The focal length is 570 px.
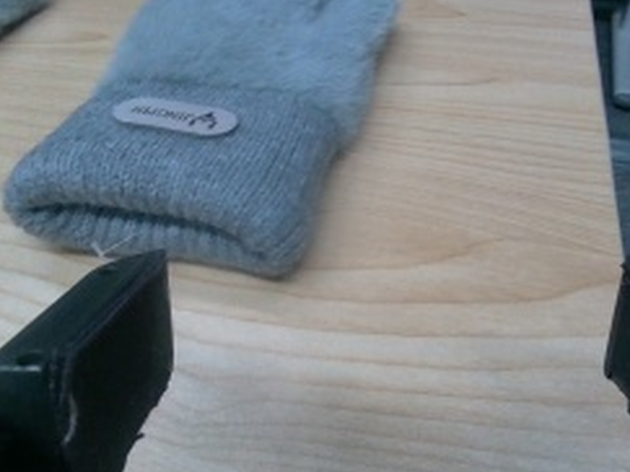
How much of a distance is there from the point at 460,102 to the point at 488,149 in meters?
0.032

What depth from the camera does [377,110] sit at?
22.3 cm

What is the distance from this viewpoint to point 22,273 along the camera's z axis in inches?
6.57

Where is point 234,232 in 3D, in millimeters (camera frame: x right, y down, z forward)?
(-21, -1, 147)

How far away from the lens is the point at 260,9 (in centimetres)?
22.3

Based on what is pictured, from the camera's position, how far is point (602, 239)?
0.168 metres

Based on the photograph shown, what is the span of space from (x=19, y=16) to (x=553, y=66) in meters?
0.253

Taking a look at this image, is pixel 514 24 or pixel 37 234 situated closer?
pixel 37 234

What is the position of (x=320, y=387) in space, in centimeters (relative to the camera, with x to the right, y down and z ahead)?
(0.1, 3.7, 13.5)

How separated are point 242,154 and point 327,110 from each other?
0.040 metres

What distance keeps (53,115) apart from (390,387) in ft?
0.573

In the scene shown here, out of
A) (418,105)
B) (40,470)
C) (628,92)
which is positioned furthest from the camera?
(628,92)

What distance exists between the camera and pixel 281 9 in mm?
226

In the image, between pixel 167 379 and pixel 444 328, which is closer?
pixel 167 379

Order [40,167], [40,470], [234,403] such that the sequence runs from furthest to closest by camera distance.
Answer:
[40,167] > [234,403] > [40,470]

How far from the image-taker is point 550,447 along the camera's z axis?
12.2 centimetres

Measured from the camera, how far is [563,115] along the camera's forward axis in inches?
8.50

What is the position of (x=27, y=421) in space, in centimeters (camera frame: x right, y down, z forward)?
(-3.2, 2.1, 6.2)

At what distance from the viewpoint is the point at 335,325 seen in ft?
0.489

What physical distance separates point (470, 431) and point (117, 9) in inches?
10.87

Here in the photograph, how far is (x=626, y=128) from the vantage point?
1268 millimetres

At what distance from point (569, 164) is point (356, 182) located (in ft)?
0.245

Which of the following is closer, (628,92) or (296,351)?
(296,351)
